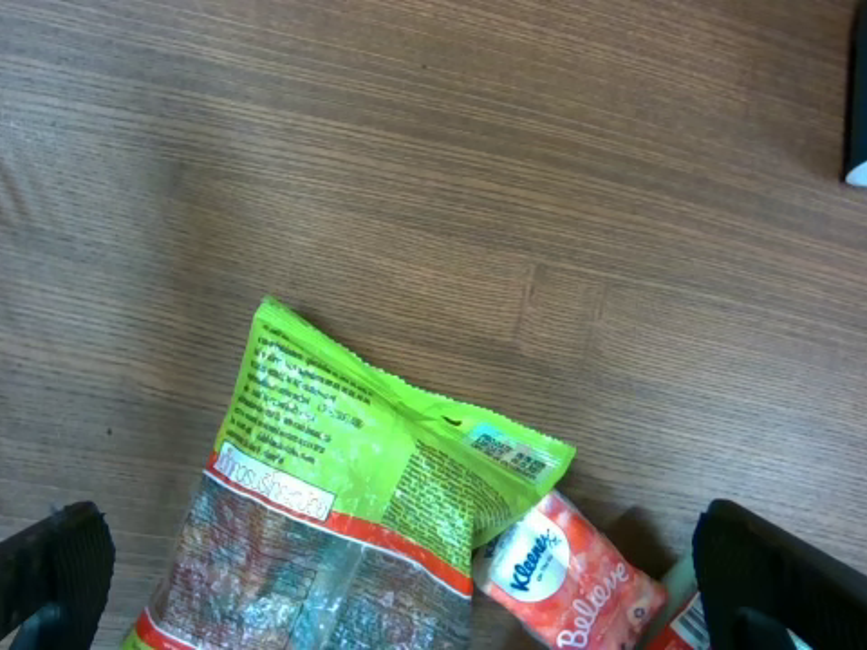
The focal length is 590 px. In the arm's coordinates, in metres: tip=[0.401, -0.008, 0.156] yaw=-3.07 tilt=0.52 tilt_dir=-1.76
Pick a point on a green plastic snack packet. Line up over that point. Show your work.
Green plastic snack packet: pixel (371, 475)
Going straight down, the gripper lands at: (352, 428)
Offset right in the picture ~ 0.007 m
Offset up in the picture ~ -0.018 m
Picture right, in the arm's axes = (cos(yaw), sin(yaw)) = (cos(-3.07), sin(-3.07)) = (-0.997, -0.072)
Picture up, in the arm's axes = (-sin(yaw), cos(yaw)) = (0.072, -0.997)
Move = offset right * picture right + offset up * picture up = 0.007 * (-0.997, -0.072) + (-0.018) * (0.072, -0.997) = (-0.008, 0.017) m
Goal = tip + move = (0.401, -0.008) + (-0.008, 0.017) = (0.393, 0.009) m
Length of the move = sqrt((-0.008)**2 + 0.017**2) = 0.019 m
Lined up already (within 0.02 m)? 0.019 < 0.02, so yes
